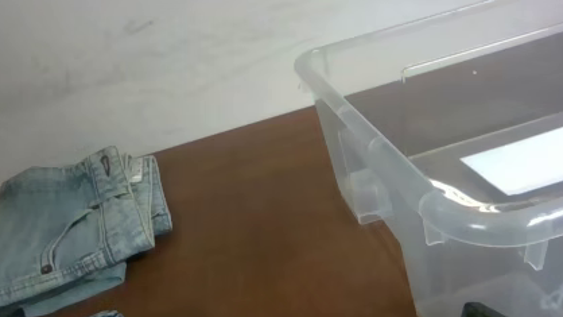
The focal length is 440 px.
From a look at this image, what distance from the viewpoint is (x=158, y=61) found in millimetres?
575

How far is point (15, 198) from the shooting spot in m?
0.492

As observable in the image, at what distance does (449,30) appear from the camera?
405 mm

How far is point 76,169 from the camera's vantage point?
0.530 meters

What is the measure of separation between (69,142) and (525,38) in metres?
0.558

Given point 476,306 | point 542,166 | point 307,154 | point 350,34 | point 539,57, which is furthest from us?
point 350,34

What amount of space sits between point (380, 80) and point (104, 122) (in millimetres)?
382

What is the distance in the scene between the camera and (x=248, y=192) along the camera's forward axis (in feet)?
1.568

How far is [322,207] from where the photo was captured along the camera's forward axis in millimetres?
425

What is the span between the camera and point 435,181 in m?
0.416

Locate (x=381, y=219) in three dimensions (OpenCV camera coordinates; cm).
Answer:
(8.7, 5.3, 39.1)

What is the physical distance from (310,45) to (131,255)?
14.71 inches

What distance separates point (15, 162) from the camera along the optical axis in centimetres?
58.9

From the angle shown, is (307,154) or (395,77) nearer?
(395,77)

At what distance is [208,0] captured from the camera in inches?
21.94

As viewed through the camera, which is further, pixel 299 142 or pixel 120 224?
pixel 299 142

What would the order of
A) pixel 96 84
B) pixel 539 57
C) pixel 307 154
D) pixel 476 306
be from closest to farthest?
pixel 476 306, pixel 539 57, pixel 307 154, pixel 96 84

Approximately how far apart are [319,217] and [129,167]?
9.38 inches

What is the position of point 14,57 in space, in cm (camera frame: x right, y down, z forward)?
(-34.1, -12.9, 53.5)

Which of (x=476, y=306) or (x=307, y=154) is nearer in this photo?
(x=476, y=306)

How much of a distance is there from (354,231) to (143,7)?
382 millimetres

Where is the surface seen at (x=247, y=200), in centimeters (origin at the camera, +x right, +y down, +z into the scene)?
(-3.7, 4.5, 46.5)

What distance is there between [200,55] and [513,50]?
1.190ft
